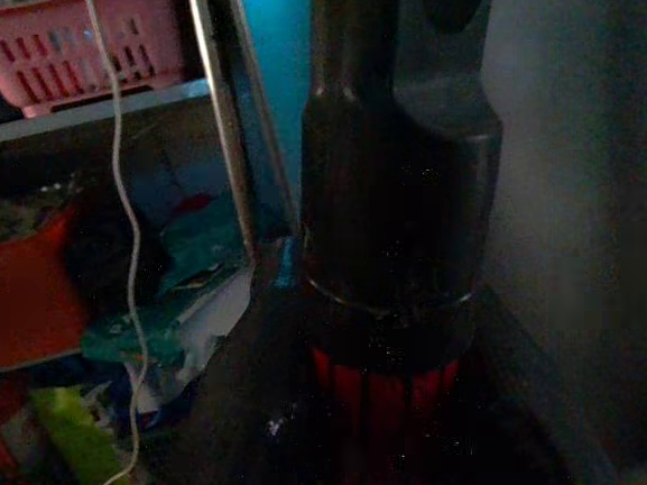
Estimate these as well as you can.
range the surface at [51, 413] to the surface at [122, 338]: 27.0 cm
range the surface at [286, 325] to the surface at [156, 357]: 71.8 cm
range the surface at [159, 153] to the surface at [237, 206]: 40.5 cm
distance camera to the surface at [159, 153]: 105.0 cm
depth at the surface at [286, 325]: 6.4 cm
